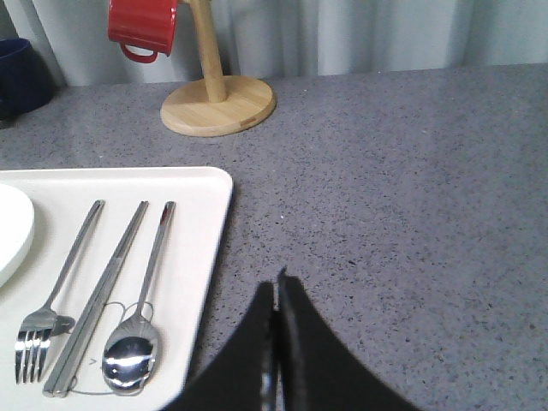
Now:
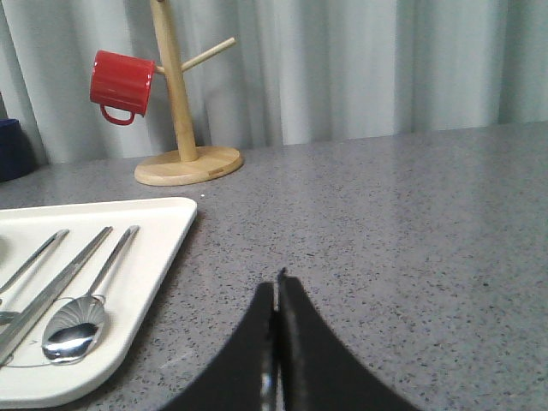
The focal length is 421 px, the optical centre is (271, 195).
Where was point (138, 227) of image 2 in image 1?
[174, 204]
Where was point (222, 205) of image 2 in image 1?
[257, 175]
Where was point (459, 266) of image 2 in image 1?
[506, 297]
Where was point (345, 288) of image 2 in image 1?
[388, 317]
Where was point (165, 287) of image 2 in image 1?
[209, 295]
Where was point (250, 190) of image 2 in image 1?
[286, 152]
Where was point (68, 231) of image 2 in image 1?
[104, 203]
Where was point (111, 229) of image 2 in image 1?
[147, 204]
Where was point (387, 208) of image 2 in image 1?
[433, 197]
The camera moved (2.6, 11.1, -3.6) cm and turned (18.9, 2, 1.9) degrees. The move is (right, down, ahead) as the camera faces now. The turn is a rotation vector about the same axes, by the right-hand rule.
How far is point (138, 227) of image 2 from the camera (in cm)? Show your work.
Match in image 1: (174, 204)
Lens distortion: small
Corrected for the turn = (174, 204) rotated by (-18.9, -2, -1.9) degrees = (154, 354)
Parallax in y = 354 − 227 = 127 px
Pixels from centre = 354 − 195 = 159 px
Depth = (focal length × move down − pixels from centre × move ahead) / parallax = (421 × 11.1 − 159 × (-3.6)) / 127 = (4673.1 − (-572.4)) / 127 = 5245.5 / 127 = 41.3 cm
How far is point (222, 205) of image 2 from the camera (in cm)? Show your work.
Match in image 1: (257, 175)
Lens distortion: small
Corrected for the turn = (257, 175) rotated by (-18.9, -2, -1.9) degrees = (243, 318)
Parallax in y = 318 − 205 = 113 px
Pixels from centre = 318 − 195 = 123 px
Depth = (focal length × move down − pixels from centre × move ahead) / parallax = (421 × 11.1 − 123 × (-3.6)) / 113 = (4673.1 − (-442.8)) / 113 = 5115.9 / 113 = 45.3 cm
